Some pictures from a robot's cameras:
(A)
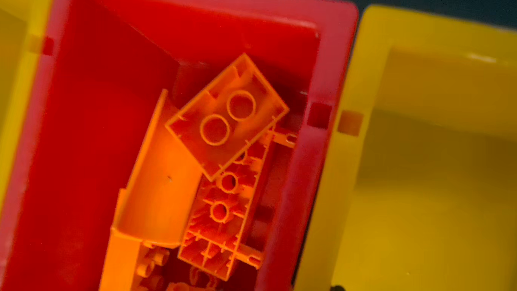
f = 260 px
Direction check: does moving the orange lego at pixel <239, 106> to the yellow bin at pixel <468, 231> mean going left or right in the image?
right
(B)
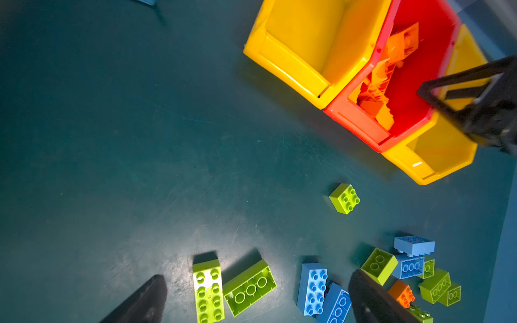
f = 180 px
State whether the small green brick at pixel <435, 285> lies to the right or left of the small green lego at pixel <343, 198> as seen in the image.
right
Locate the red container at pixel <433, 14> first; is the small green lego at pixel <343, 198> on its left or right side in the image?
left
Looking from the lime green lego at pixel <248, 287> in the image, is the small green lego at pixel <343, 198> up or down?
up
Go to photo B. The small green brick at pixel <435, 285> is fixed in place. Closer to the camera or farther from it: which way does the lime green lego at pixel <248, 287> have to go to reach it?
farther
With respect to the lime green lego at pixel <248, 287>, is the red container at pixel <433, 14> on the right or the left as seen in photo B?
right
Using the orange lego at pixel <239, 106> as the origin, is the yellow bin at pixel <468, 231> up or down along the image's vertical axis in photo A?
down
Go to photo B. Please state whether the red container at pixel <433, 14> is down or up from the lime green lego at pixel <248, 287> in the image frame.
up
